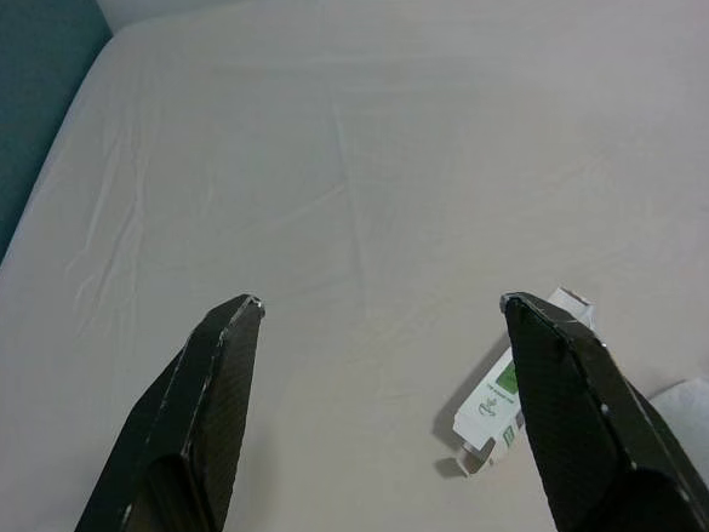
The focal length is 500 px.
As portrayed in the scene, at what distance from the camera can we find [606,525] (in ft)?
0.242

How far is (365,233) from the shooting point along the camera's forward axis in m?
0.492

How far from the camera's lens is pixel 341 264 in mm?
474

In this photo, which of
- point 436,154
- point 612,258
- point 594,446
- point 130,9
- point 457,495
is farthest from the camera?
point 130,9

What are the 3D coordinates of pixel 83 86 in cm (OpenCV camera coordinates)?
(-41.2, -27.2, 73.8)

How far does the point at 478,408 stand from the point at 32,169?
0.607m

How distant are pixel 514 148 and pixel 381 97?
18.4 centimetres

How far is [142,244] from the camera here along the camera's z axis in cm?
53.1

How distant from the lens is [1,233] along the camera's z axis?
1.844ft

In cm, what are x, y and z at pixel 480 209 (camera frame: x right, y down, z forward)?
(12.3, -5.6, 48.4)

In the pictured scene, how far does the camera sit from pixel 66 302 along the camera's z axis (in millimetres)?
500

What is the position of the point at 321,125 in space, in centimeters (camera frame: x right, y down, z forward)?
(-4.0, -17.1, 59.9)

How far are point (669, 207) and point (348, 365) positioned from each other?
1.052 feet

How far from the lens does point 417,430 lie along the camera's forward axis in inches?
14.77

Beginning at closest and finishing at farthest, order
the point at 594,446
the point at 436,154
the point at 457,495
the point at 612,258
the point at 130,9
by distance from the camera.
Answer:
1. the point at 594,446
2. the point at 457,495
3. the point at 612,258
4. the point at 436,154
5. the point at 130,9

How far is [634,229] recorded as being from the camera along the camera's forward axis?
439 mm

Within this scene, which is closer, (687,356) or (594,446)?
(594,446)

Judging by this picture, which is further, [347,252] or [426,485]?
[347,252]

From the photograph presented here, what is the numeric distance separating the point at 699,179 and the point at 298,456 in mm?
433

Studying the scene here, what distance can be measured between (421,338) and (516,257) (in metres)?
0.117

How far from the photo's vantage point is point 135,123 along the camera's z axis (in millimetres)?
666

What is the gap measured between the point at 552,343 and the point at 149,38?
0.889 meters
